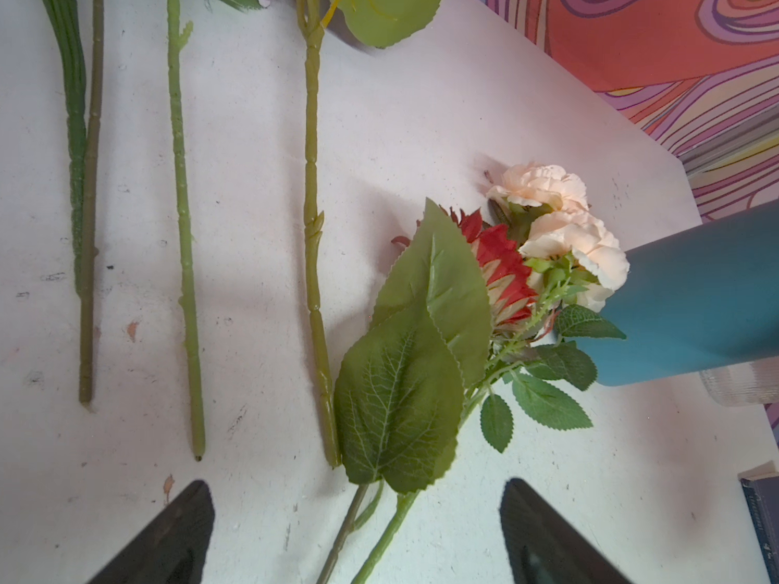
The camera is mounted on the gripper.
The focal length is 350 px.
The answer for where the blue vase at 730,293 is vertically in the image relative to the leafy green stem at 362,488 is up.
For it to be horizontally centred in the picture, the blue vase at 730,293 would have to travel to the left.
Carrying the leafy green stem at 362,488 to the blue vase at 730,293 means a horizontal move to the right in the frame.
